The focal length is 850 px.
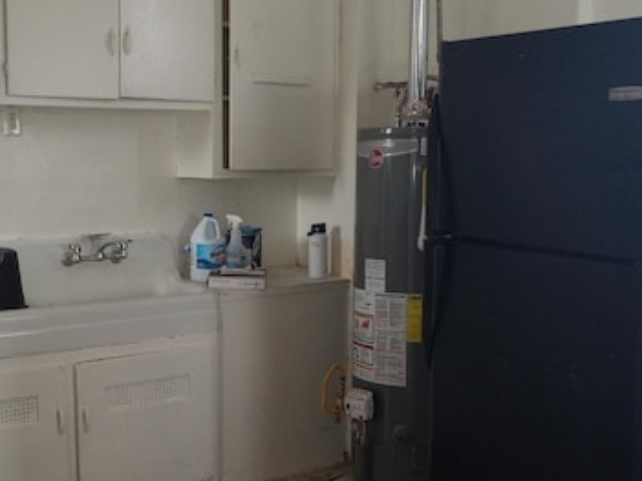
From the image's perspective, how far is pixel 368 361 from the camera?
10.5ft

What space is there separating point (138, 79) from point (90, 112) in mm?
330

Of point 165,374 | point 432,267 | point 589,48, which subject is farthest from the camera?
point 165,374

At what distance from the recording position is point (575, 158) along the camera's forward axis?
6.41ft

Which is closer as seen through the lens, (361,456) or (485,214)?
(485,214)

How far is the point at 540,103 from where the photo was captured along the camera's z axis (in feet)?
6.65

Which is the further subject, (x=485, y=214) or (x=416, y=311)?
(x=416, y=311)

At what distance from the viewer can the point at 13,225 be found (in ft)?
10.3

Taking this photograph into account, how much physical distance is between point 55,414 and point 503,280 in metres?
1.57

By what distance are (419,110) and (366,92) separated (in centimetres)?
42

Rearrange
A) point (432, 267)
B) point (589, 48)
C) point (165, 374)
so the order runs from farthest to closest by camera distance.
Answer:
point (165, 374)
point (432, 267)
point (589, 48)

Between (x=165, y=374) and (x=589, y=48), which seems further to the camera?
(x=165, y=374)

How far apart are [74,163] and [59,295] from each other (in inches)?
20.0

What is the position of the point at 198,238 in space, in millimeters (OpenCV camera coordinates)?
(-494, -7, 3414)

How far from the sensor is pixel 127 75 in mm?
3021

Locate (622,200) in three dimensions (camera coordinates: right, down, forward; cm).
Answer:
(65, -9, 186)

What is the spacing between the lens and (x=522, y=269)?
2.08 meters

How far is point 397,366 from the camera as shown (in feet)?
10.4

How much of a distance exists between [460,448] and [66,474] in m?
1.37

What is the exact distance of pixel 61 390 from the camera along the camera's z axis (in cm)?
280

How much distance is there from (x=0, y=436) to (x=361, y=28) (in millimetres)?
2058

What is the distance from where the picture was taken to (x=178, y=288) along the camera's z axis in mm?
3342

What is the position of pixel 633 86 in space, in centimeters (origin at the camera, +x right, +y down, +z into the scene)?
(66, -32, 184)
